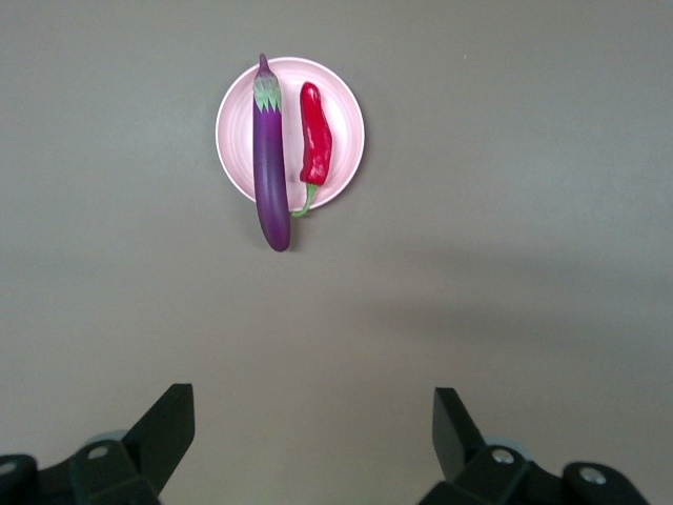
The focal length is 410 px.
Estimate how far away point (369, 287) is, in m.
0.59
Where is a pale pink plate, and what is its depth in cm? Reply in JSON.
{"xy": [292, 73], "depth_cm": 54.0}
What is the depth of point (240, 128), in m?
0.56
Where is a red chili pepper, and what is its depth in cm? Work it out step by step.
Position in the image: (313, 121)
Endpoints: (310, 207), (318, 89)
Size in the image = √((318 - 310)² + (207 - 89)²) = 118 px
Real size ≈ 15.6 cm
Depth = focal length · real size / size in the image = 410 · 15.6 / 118 = 54.2 cm
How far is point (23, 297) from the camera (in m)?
0.61
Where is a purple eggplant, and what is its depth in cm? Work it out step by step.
Position in the image: (267, 120)
Endpoints: (261, 55), (275, 249)
Size in the image = √((275 - 261)² + (249 - 55)²) = 195 px
Real size ≈ 25.1 cm
Depth = focal length · real size / size in the image = 410 · 25.1 / 195 = 52.8 cm
